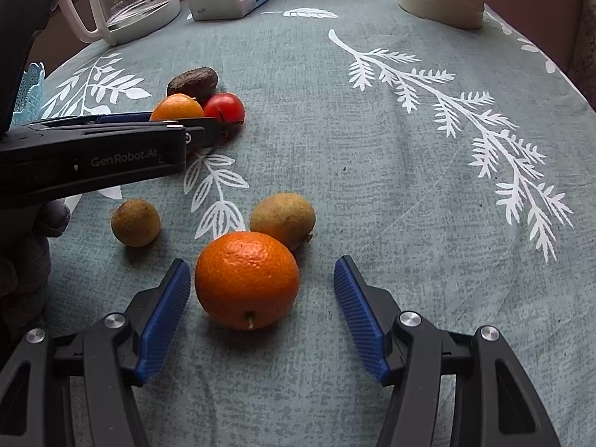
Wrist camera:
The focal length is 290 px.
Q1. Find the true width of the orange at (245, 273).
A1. 0.038 meters

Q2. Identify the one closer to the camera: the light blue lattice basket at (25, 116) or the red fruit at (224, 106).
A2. the red fruit

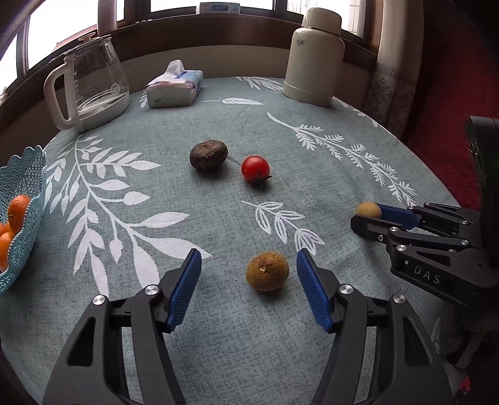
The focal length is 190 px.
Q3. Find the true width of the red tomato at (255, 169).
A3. 0.026 meters

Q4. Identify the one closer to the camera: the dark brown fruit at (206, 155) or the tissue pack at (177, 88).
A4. the dark brown fruit

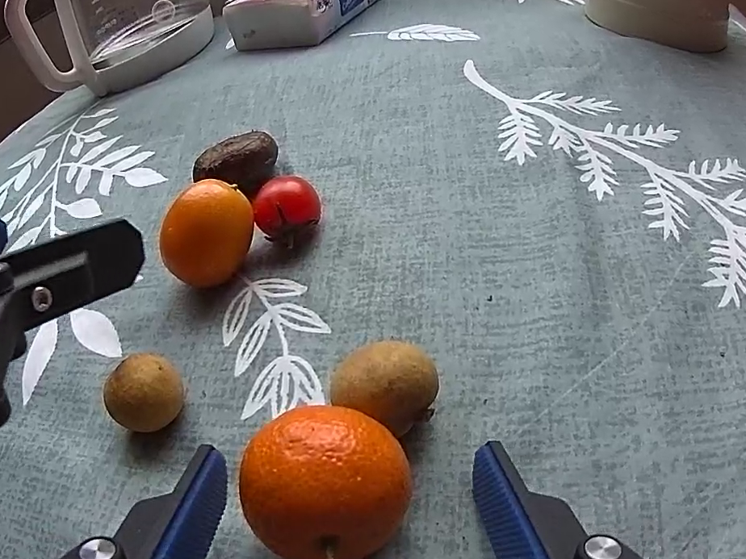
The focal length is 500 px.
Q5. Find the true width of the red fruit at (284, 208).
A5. 0.026 meters

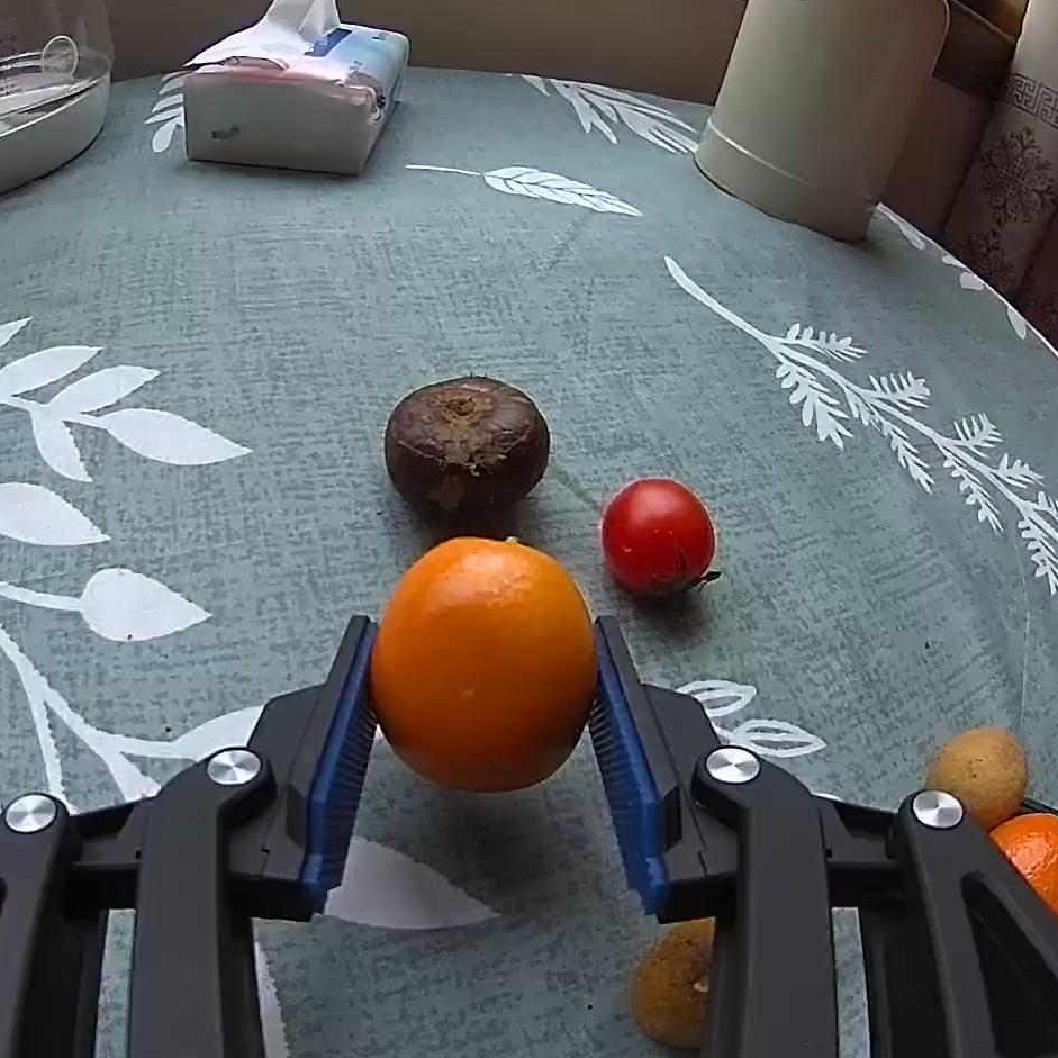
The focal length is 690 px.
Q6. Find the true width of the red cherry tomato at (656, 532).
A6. 0.027 meters

